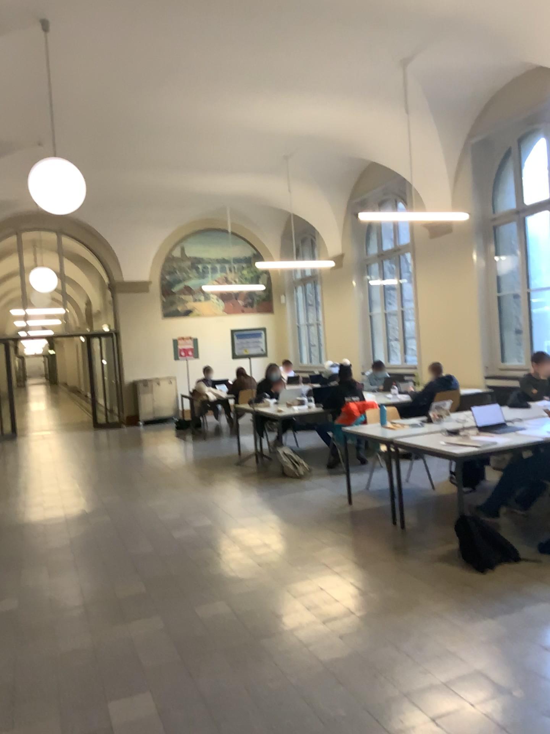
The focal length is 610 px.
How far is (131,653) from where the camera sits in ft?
10.2

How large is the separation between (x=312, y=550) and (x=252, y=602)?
0.87m

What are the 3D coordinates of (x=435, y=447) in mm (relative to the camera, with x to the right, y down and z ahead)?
(1174, 641, 4406)

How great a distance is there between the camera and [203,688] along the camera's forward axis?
2.76 metres

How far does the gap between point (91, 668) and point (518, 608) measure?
226cm

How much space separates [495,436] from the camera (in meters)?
4.52

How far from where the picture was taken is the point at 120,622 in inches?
137

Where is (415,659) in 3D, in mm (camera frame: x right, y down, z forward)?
(671, 1423, 2877)

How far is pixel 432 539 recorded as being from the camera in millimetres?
4465

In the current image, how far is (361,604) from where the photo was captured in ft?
11.4

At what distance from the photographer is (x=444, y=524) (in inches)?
188

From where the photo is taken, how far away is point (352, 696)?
8.61 ft

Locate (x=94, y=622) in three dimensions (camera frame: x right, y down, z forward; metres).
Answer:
(-1.03, 1.52, 3.50)

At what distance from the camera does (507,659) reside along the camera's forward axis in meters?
2.81
